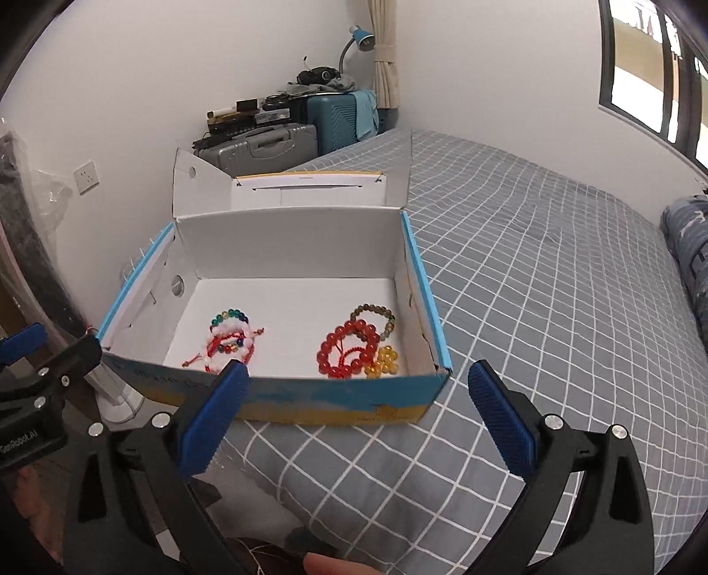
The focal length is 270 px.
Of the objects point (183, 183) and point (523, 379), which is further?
point (183, 183)

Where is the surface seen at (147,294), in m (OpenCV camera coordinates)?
(-0.269, 0.008, 0.265)

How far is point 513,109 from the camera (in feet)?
2.770

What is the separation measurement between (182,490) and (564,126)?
1.336m

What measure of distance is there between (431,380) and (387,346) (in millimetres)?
136

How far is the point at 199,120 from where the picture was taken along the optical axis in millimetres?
751

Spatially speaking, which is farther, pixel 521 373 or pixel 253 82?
pixel 253 82

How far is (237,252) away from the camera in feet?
1.217

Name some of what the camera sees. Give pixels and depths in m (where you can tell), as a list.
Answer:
- window [650,67]
- grey checked bed cover [553,288]: 0.424 m
- open white cardboard box [291,248]: 0.371 m

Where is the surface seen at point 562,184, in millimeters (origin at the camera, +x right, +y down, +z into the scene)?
(801, -416, 812)

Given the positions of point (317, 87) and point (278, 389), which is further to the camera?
point (317, 87)

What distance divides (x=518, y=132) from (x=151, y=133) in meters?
1.447

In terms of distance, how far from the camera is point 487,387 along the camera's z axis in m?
0.092

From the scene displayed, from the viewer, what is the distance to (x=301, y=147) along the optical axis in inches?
36.18

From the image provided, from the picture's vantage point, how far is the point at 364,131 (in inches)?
43.69

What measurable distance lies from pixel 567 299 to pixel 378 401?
422 millimetres

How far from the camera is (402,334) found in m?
0.336

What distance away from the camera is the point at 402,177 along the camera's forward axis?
1.207 feet
